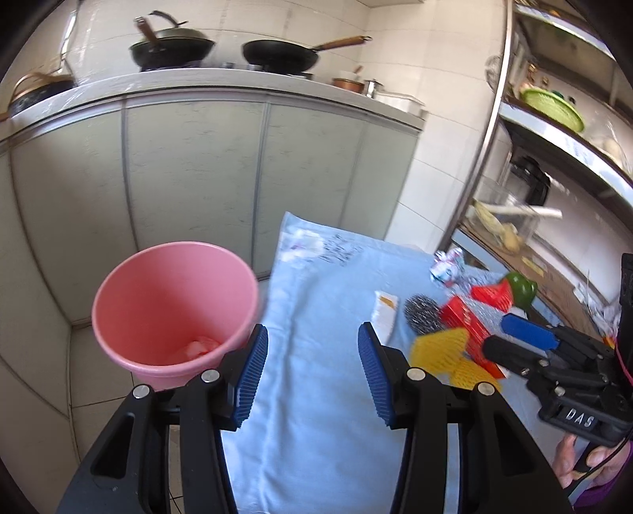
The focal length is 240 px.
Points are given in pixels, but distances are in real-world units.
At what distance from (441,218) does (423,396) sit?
1125mm

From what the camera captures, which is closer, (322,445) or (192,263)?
(322,445)

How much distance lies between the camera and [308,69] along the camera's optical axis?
0.74 meters

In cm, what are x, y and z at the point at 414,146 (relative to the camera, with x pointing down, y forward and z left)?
(-57.9, 99.3, -47.9)

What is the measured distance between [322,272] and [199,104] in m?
0.52

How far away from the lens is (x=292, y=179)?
767 mm

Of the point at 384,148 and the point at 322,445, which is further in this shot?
the point at 384,148

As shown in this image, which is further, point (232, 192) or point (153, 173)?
point (232, 192)

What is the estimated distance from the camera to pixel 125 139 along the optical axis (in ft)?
1.29

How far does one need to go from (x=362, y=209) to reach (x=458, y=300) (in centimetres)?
85.2

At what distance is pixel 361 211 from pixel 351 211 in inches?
2.55

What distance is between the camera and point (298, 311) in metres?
0.29

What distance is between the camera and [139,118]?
1.268 ft

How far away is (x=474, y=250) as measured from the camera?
55.1cm

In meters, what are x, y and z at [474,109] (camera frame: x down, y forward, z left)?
(-0.662, 0.693, -0.668)

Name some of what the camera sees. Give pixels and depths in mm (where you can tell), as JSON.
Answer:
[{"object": "steel scourer", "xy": [421, 314], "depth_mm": 269}, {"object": "white tube", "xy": [385, 312], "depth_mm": 289}, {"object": "metal shelf rack", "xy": [554, 138]}, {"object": "pink bucket", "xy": [174, 308], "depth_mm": 375}, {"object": "blue cloth", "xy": [317, 395], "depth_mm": 208}]

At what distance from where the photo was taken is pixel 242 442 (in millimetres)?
153

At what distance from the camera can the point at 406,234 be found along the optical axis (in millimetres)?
1193
